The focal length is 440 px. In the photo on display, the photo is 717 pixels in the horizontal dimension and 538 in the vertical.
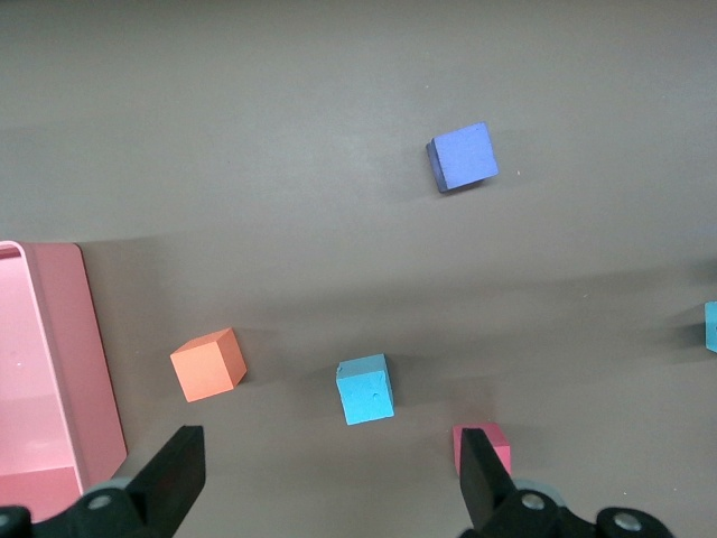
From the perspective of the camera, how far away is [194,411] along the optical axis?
582 mm

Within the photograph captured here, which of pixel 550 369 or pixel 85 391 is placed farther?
pixel 550 369

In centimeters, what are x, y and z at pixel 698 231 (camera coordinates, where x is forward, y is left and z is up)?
(53.7, -42.0, 5.3)

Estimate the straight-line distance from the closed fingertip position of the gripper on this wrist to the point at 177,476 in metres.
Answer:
0.058

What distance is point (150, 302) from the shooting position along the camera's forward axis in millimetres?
560

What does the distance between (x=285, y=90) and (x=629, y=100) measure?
1.354 ft

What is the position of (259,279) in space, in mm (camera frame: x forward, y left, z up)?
(554, 131, -7)

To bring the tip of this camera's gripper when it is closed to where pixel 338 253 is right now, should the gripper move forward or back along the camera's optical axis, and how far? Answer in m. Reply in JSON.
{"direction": "forward", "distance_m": 0.383}

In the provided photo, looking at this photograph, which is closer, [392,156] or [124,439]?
[392,156]

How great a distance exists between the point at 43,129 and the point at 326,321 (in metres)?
0.423

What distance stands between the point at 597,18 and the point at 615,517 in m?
0.582

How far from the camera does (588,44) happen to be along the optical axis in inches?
19.98

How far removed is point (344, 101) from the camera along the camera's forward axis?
20.50 inches

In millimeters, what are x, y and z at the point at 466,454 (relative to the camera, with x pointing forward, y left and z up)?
(140, -34, -59)

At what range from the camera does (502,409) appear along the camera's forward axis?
0.575 m

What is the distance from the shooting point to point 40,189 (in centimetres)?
54.1

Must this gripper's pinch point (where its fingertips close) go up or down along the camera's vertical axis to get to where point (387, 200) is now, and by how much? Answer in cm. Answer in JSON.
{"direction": "up", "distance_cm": 15.3}

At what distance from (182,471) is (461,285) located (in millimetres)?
460

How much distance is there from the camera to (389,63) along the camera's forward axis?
514mm

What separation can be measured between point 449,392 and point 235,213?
0.360m

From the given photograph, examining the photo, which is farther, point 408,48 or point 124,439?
point 124,439

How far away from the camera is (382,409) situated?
0.511m

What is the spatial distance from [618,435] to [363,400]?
0.358 m

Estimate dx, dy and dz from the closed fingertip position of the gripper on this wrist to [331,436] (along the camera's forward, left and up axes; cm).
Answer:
(42.0, 3.1, -15.7)

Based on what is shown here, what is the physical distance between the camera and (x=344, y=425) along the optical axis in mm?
582
